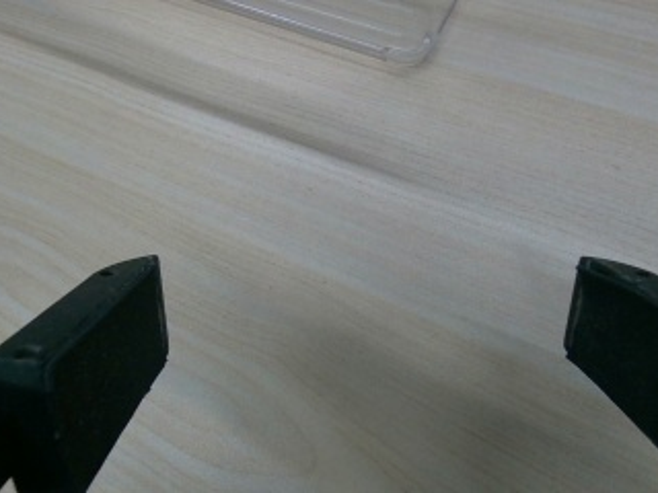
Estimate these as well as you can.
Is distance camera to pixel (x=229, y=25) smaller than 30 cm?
Yes.
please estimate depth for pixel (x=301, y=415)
About 12.3 cm.
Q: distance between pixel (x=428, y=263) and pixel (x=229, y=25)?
11.8 cm or so.
